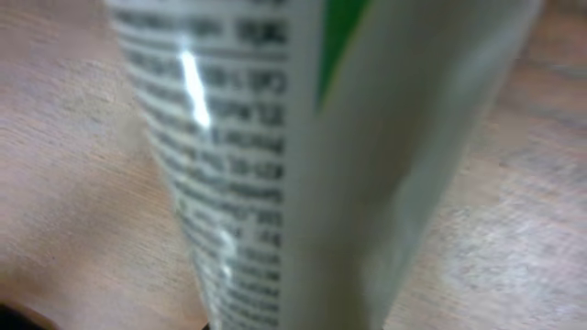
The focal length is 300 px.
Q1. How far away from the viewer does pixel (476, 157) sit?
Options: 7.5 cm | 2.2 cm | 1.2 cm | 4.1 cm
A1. 7.5 cm

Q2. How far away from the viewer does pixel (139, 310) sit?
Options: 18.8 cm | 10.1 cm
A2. 18.8 cm

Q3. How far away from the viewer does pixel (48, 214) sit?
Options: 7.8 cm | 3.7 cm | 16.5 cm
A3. 16.5 cm

